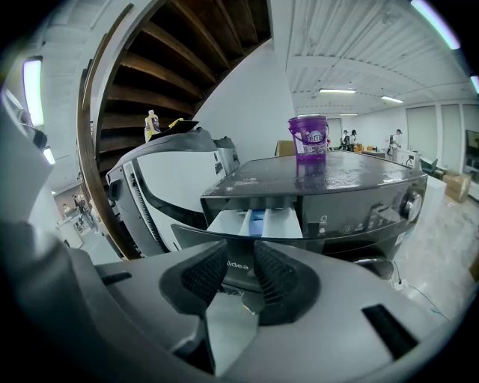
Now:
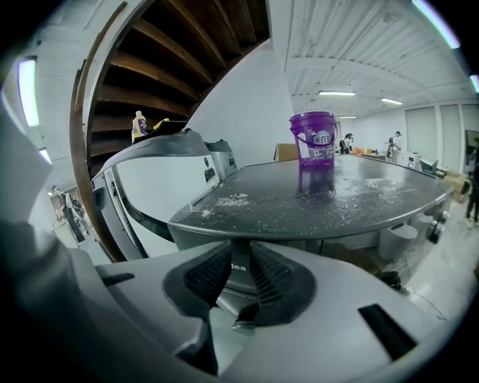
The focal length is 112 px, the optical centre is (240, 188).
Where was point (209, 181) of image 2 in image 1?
[218, 174]
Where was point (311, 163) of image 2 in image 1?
[306, 157]
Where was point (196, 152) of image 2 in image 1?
[207, 148]
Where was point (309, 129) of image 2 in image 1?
[304, 130]
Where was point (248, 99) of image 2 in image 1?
[251, 97]
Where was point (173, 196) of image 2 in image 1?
[189, 185]
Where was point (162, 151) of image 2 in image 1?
[179, 147]
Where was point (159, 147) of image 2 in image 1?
[177, 143]
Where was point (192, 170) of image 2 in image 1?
[204, 164]
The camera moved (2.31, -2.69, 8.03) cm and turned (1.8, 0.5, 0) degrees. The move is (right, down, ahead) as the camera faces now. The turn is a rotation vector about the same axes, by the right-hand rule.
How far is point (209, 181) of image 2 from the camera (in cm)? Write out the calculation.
In image 1: (218, 174)
Lens distortion: small
With the camera's turn undone = (218, 174) rotated by (-1.8, -0.5, 0) degrees = (217, 178)
Shift in x = 217 - 209 = 8 px, too small to triangulate
Estimated depth: about 53.5 cm
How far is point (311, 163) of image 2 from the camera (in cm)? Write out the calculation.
In image 1: (306, 157)
Lens distortion: too large to triangulate
Estimated depth: about 34.6 cm
